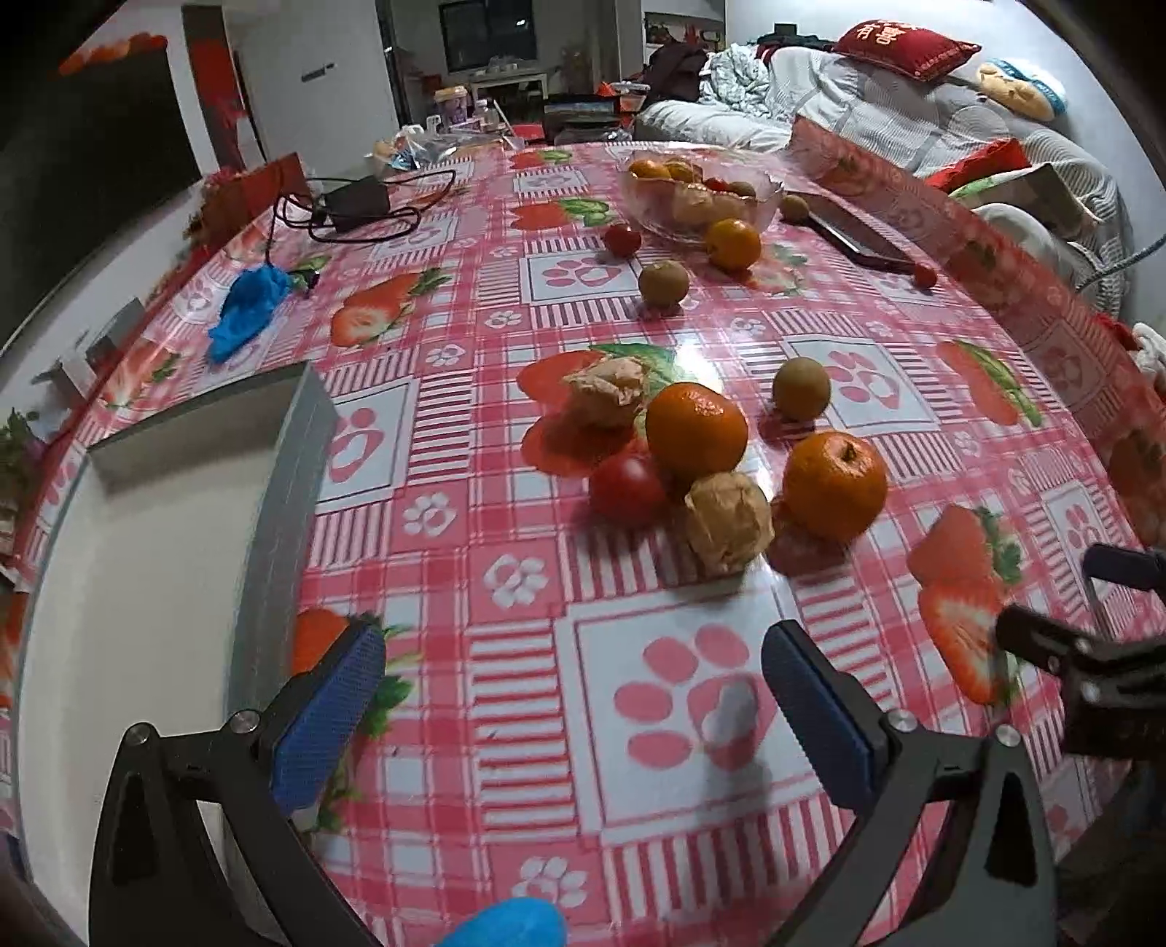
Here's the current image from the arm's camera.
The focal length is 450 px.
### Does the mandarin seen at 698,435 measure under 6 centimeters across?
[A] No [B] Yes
B

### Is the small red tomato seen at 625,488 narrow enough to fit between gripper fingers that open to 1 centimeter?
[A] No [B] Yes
A

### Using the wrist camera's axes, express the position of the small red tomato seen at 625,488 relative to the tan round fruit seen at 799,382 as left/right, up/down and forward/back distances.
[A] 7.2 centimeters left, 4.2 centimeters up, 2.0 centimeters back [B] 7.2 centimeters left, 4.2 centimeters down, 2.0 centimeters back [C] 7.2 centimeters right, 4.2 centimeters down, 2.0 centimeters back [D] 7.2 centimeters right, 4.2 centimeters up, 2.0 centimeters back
B

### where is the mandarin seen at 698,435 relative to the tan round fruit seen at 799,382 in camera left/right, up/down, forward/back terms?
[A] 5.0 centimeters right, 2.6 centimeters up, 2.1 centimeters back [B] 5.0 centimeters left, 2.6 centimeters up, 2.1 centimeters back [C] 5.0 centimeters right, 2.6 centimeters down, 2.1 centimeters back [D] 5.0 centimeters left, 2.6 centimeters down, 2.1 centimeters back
D

